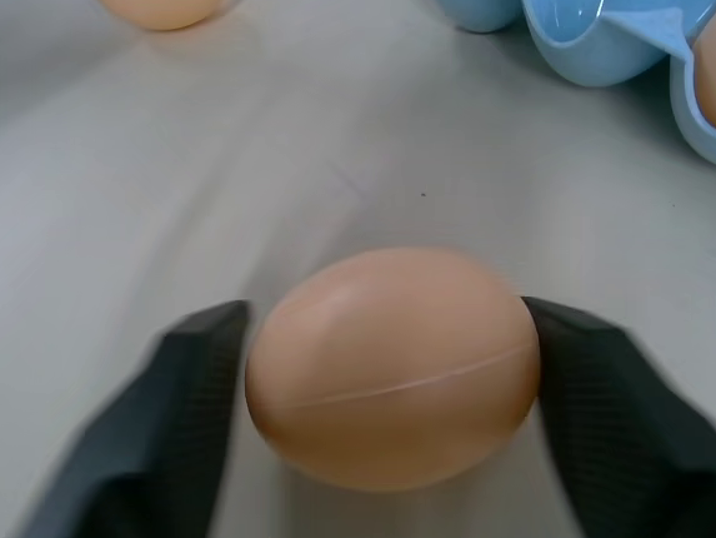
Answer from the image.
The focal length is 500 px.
1. is point (245, 3) further away than 130 millimeters from cam
1: No
2: Yes
2
2. For point (405, 496) and point (76, 449), whose distance to the camera is larger?
1: point (405, 496)
2: point (76, 449)
1
3. How far back from the lens is point (461, 310)?
1: 79 millimeters
2: 193 millimeters
3: 123 millimeters
1
4. the depth at point (348, 318)?
1: 164 millimeters
2: 78 millimeters
3: 37 millimeters
4: 345 millimeters
2
5. Can you tell how far point (301, 528) is from the camera?
1: 42 millimeters
2: 87 millimeters
2
6. How far off is point (76, 449) from point (225, 452)?
1: 27 millimeters
2: 3 millimeters
3: 13 millimeters
4: 6 millimeters
1
